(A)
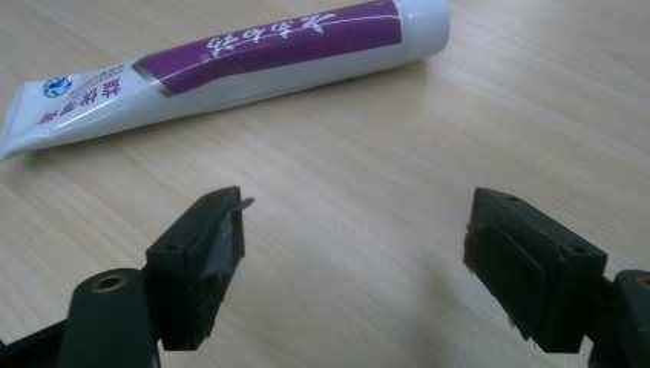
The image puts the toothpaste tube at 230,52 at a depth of 133 millimeters.
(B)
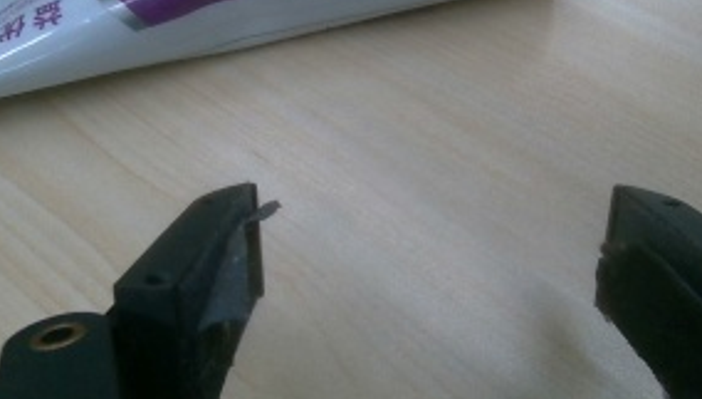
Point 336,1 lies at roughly 144 millimeters from the camera.
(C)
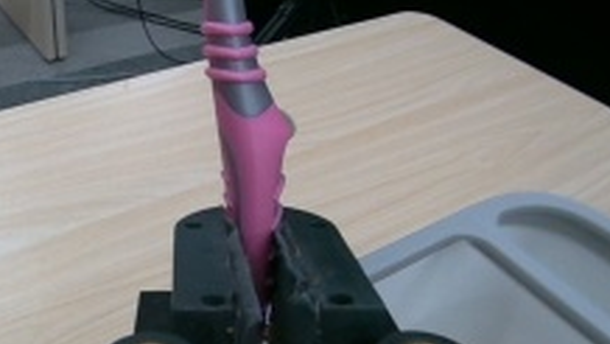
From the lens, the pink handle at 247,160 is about 94 millimeters away.
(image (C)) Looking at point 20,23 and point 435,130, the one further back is point 20,23.
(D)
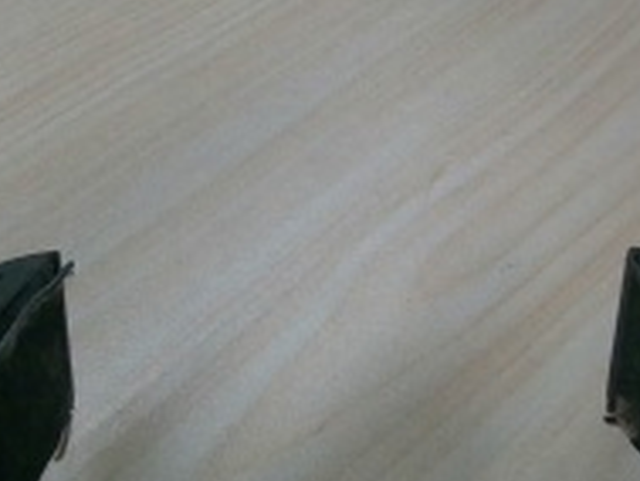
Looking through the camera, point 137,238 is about 137 millimeters away.
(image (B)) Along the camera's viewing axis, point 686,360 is 72 millimeters out.
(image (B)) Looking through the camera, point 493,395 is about 118 millimeters away.
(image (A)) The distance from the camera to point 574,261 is 62 millimeters.
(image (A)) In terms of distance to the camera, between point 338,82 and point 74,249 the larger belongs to point 338,82.
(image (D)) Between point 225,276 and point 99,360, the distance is 27 millimeters.
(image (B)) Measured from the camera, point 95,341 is 63 millimeters away.
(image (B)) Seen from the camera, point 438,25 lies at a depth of 162 millimeters.
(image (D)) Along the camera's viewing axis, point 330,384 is 128 millimeters out.
